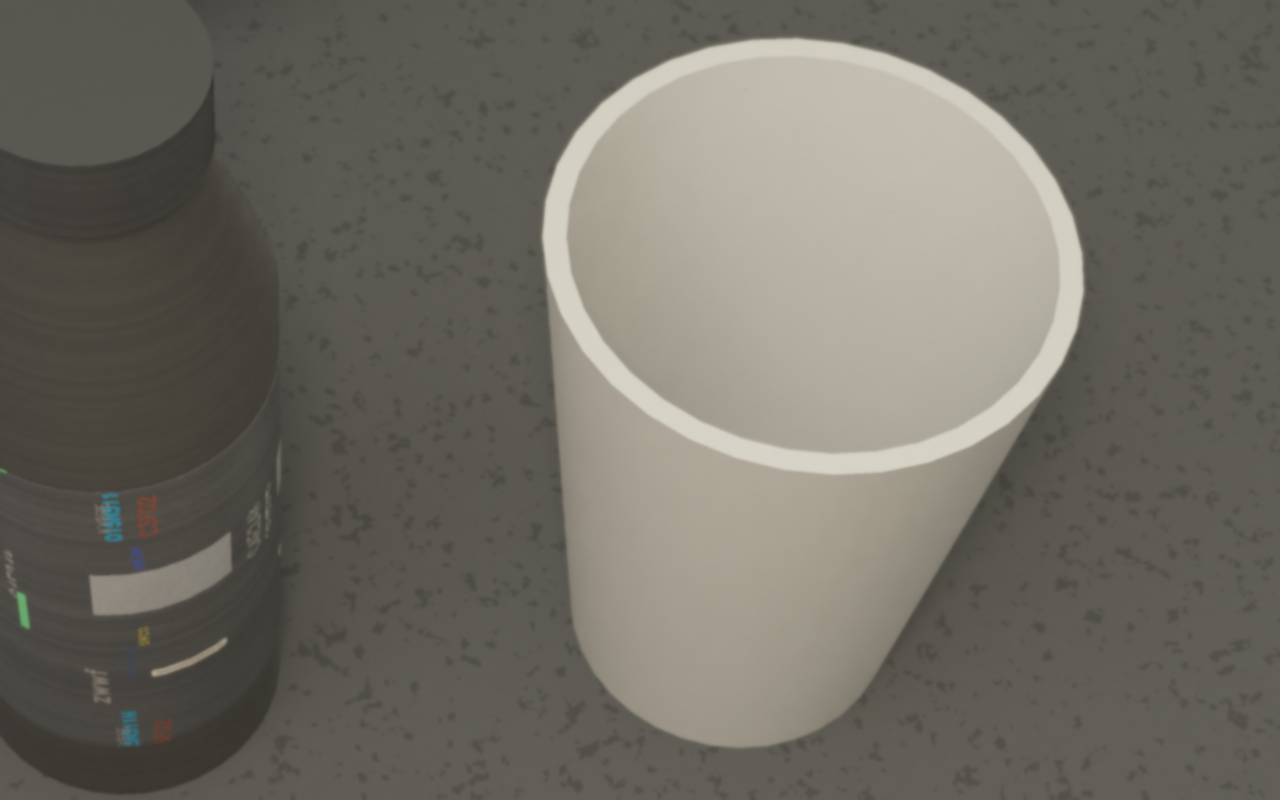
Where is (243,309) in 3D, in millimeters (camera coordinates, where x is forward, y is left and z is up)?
(372, 48, 11)

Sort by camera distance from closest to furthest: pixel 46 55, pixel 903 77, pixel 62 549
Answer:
pixel 46 55 < pixel 62 549 < pixel 903 77

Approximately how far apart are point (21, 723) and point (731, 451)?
0.12m

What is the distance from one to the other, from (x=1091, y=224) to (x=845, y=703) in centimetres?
10.9

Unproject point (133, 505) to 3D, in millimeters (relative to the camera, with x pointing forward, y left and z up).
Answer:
(383, 63, -13)

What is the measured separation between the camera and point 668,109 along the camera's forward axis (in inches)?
16.39

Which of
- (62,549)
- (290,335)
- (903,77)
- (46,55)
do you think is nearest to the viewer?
(46,55)

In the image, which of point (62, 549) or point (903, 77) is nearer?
point (62, 549)

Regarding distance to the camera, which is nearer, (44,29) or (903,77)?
(44,29)

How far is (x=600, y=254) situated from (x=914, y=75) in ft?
0.16

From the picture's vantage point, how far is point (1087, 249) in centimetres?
52.1

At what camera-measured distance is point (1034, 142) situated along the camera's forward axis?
1.751ft

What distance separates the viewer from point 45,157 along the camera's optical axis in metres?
0.34

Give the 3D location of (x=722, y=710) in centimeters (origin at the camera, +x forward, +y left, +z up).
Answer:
(44.8, -1.2, -4.5)

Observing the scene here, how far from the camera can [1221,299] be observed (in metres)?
0.52

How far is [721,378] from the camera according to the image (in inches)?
18.35

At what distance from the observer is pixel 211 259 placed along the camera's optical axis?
0.36 metres

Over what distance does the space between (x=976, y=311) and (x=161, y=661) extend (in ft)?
0.40

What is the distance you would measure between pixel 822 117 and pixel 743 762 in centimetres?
10.0

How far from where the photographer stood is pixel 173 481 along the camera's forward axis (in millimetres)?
382

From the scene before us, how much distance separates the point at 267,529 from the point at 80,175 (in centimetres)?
8.7

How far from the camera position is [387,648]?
1.524ft
